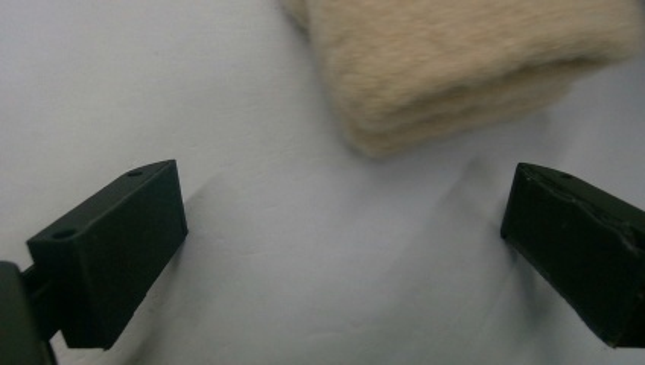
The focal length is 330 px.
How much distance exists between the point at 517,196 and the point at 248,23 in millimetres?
114

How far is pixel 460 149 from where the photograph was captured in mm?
111

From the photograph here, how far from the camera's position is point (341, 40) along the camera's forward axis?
3.32 inches

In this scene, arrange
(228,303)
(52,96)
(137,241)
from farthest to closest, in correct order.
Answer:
(52,96) → (228,303) → (137,241)

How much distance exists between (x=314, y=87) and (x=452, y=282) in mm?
79

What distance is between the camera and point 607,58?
7.4cm

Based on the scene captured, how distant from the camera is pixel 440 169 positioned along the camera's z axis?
0.11 metres

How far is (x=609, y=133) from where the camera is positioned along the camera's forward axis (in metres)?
0.12

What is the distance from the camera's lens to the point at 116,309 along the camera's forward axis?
0.205 ft

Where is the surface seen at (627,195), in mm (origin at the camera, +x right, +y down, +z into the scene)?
(99, 4, 106)

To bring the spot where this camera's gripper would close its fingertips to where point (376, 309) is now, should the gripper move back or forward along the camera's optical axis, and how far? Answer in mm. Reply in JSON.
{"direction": "back", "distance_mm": 18}

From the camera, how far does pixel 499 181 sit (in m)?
0.11

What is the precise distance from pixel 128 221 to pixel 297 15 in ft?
0.33

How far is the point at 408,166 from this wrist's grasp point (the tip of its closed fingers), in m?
0.02

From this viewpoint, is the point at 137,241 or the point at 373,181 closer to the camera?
the point at 137,241

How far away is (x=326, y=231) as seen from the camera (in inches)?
3.86

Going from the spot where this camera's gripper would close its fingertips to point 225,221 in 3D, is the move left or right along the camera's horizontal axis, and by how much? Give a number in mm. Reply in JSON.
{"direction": "left", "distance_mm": 34}

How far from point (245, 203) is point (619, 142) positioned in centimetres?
13.0

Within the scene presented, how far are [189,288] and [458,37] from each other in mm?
96

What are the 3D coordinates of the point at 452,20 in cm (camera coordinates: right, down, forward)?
(3.3, -4.1, 8.3)

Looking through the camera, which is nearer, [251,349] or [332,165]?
[251,349]

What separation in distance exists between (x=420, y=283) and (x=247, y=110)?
7.9 cm

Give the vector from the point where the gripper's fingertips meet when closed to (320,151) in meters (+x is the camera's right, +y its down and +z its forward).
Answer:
(-0.006, -0.006, 0.001)

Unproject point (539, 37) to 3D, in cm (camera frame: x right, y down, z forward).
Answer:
(5.1, -3.4, 7.7)

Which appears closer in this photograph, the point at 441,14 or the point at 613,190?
the point at 441,14

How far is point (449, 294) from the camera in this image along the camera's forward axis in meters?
0.09

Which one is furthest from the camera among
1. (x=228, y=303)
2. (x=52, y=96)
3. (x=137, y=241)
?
(x=52, y=96)
